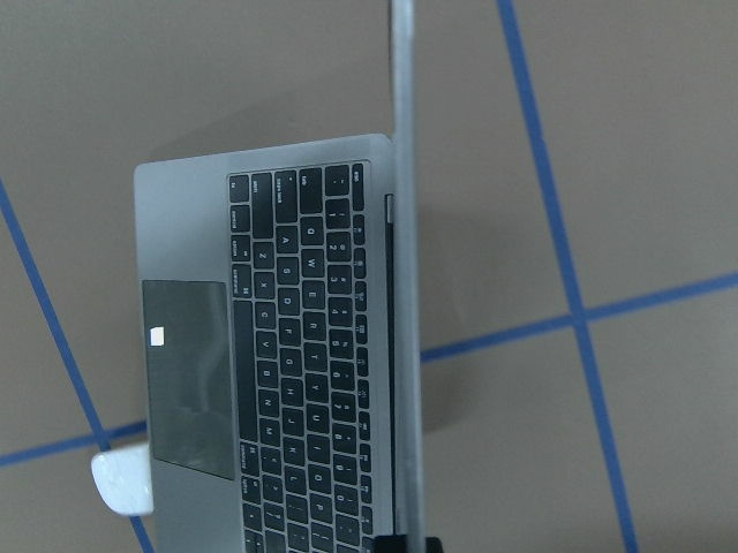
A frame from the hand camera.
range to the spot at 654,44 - 14 in
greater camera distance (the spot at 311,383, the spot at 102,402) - The spot at 102,402
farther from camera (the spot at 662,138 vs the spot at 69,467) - The spot at 69,467
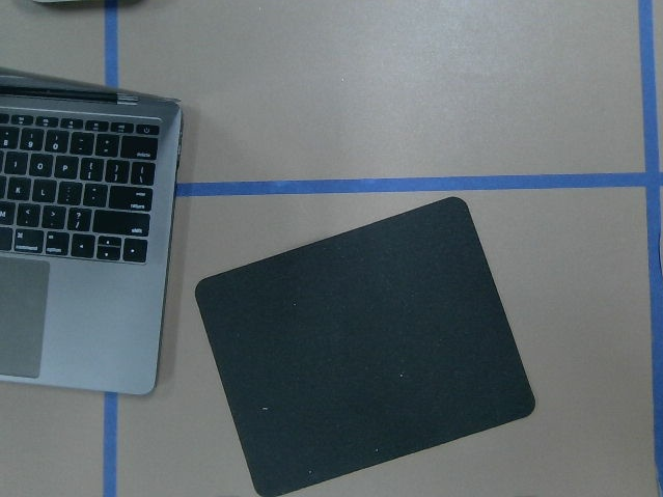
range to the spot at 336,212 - 14 in
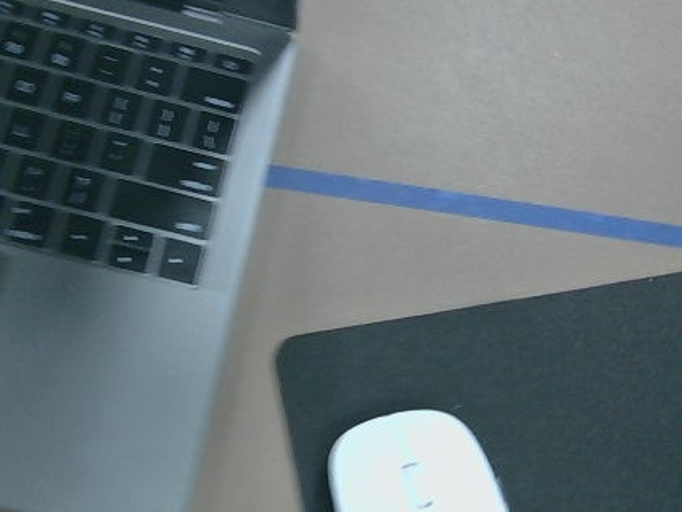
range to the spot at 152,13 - 12 in
